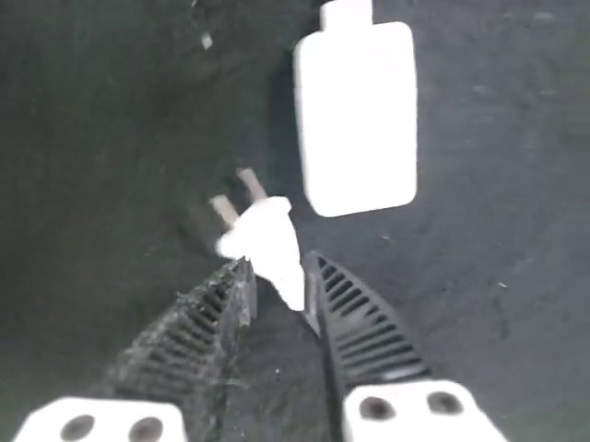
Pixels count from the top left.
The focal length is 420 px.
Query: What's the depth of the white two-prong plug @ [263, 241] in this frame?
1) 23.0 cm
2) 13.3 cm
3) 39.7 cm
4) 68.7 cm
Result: 2
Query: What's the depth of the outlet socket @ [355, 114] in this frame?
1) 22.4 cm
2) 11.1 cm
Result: 2
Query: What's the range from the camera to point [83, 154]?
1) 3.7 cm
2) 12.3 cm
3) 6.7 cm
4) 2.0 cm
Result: 2
